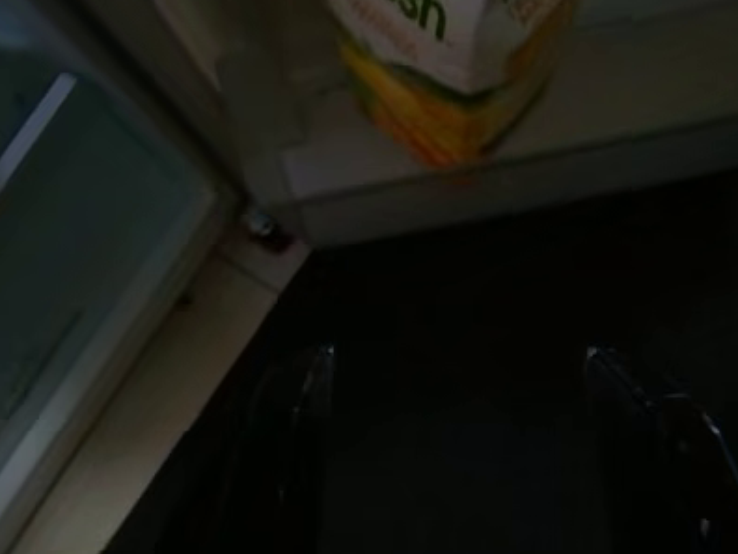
Q: Quick one: the point at (261, 308) or the point at (614, 120), which is farther out from the camera? Answer in a sentence.
A: Ranking the point at (614, 120) and the point at (261, 308) by depth, the farther comes out as the point at (261, 308).
Q: Estimate how far from the lens the point at (638, 407) is. Answer in a sentence.
A: Along the camera's viewing axis, the point at (638, 407) is 9 cm out.
Q: Work out how far the point at (355, 215) is from the camera's viewpoint. Answer in a sentence.
A: Along the camera's viewing axis, the point at (355, 215) is 37 cm out.
